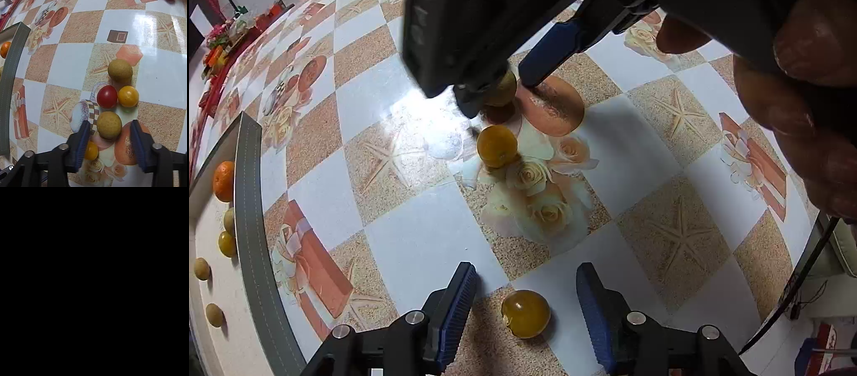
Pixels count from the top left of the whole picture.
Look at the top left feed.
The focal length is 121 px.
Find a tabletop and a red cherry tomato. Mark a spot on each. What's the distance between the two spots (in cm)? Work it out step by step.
Tabletop: pixel (161, 69), depth ≈ 12.7 cm
Red cherry tomato: pixel (106, 96), depth ≈ 11.9 cm
Difference across the image ≈ 6.9 cm
Depth difference = 12.7 − 11.9 = 0.8 cm
Distance = √(difference across the image² + depth difference²) = √(6.9² + 0.8²) = 6.9 cm
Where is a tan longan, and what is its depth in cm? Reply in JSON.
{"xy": [109, 124], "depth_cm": 11.0}
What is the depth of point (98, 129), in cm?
11.5
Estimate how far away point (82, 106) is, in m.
0.144
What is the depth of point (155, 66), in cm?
12.9
